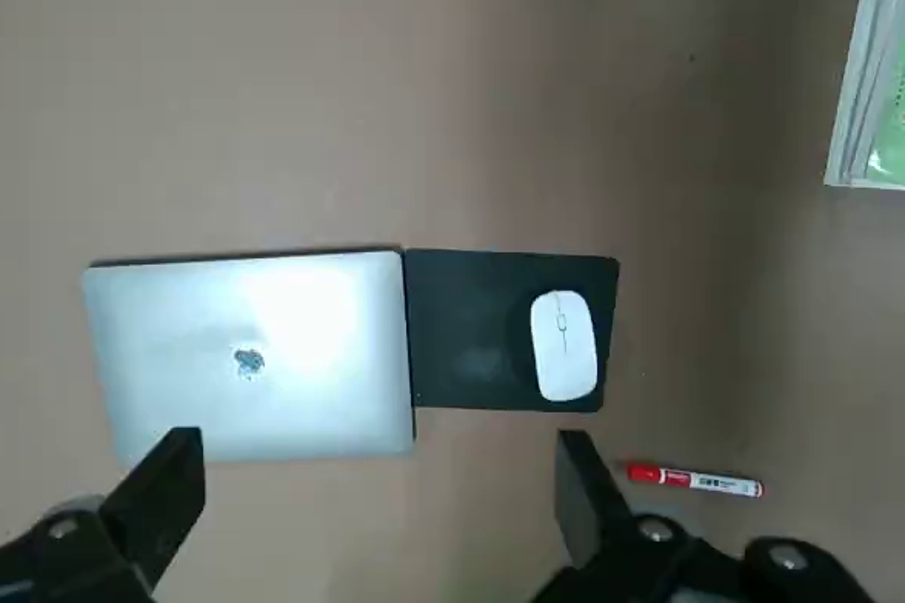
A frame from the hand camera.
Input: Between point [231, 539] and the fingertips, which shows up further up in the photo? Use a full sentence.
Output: The fingertips are further up in the photo.
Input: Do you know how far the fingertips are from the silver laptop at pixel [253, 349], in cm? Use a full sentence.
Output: The gap between the jaw tips and the silver laptop at pixel [253, 349] is about 45.0 cm.
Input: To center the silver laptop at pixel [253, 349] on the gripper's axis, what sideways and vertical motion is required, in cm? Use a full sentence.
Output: To center the silver laptop at pixel [253, 349] on the tool axis, the gripper moves 15.5 cm to the left and 10.6 cm down.
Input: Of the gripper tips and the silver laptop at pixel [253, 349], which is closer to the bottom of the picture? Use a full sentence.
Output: The gripper tips are nearer the bottom of the picture than the silver laptop at pixel [253, 349].
